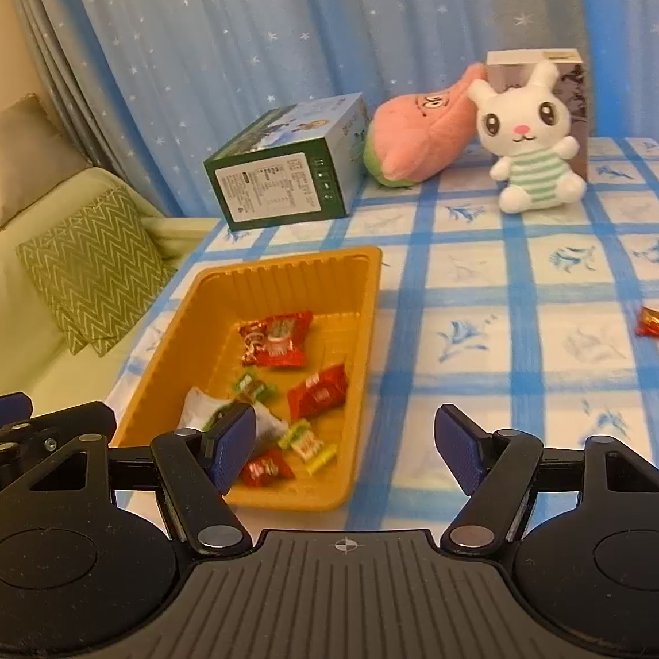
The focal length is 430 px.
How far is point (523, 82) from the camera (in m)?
0.480
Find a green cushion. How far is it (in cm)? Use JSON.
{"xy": [102, 268], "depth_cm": 111.6}
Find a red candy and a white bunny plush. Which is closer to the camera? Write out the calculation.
Red candy: pixel (322, 390), depth ≈ 36.1 cm
White bunny plush: pixel (523, 126), depth ≈ 45.5 cm
Comparison: 36.1 < 45.5
Answer: red candy
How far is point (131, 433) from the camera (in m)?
0.331
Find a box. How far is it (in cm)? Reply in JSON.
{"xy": [293, 167], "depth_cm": 58.3}
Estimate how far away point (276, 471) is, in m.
0.324
